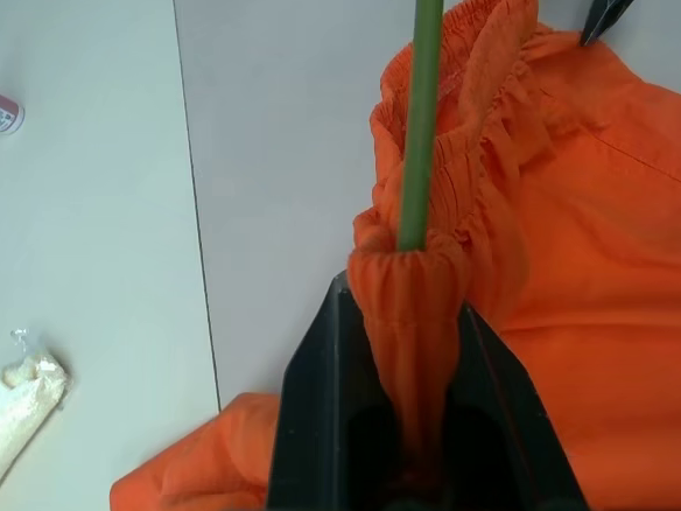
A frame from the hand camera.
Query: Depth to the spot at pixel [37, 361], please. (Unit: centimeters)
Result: Looks like 35 centimeters.
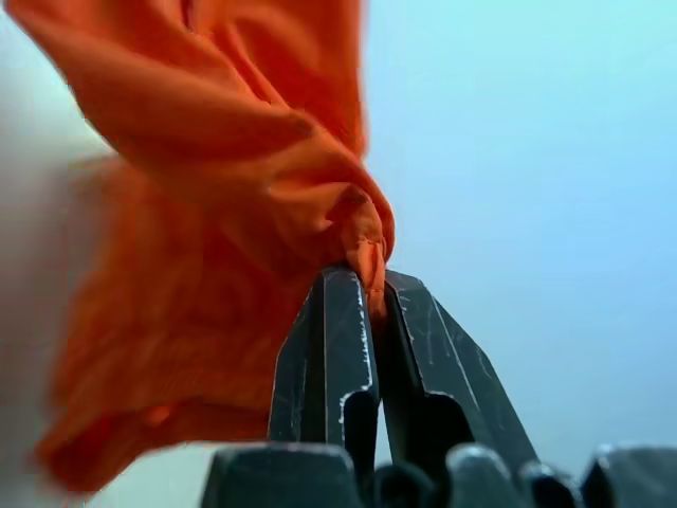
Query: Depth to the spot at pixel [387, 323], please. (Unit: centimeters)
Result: Looks like 8 centimeters.
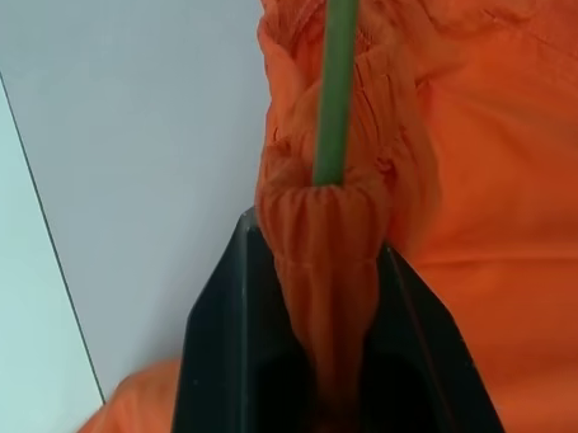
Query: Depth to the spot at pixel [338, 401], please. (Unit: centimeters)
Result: Looks like 6 centimeters.
